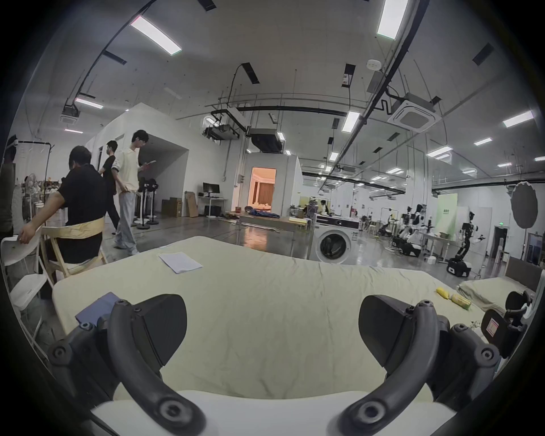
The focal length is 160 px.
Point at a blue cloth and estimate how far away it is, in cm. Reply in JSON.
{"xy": [252, 212], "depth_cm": 203.6}
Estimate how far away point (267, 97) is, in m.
5.439
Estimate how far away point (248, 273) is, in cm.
77.1
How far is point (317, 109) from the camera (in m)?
3.820
